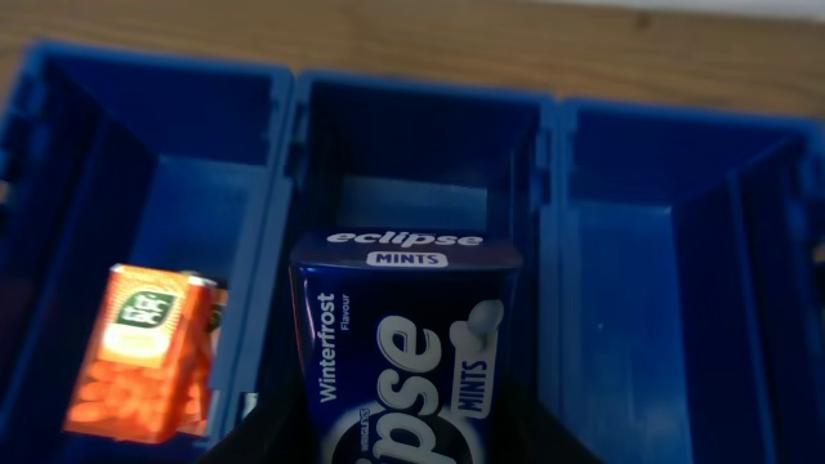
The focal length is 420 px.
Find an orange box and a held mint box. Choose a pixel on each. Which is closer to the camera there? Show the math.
Orange box: pixel (142, 348), depth ≈ 16.1 cm
Held mint box: pixel (410, 335), depth ≈ 6.7 cm
Depths: 6.7 < 16.1
Closer to the camera: held mint box
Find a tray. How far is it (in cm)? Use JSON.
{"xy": [286, 193], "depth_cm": 14.4}
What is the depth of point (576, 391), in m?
0.129
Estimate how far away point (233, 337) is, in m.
0.129
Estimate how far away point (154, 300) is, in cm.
16.6
